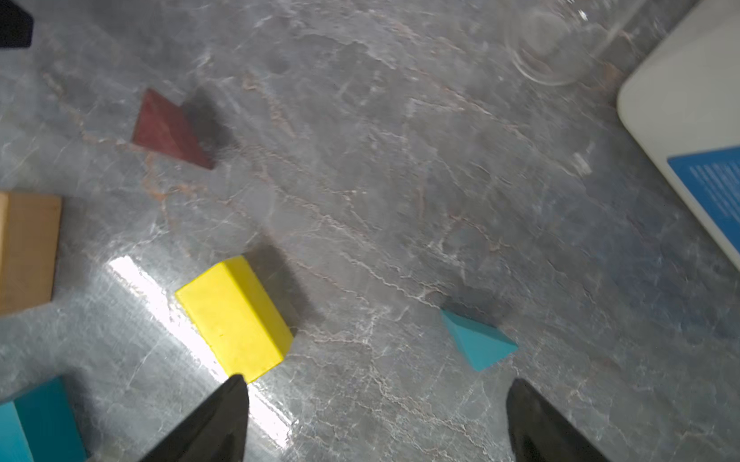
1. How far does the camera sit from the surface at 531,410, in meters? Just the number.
0.083
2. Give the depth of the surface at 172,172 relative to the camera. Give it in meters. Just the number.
0.184
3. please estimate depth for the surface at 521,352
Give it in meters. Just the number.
0.203
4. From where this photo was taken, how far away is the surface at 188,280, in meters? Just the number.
0.186
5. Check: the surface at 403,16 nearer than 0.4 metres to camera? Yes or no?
yes
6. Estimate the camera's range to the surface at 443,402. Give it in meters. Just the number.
0.199
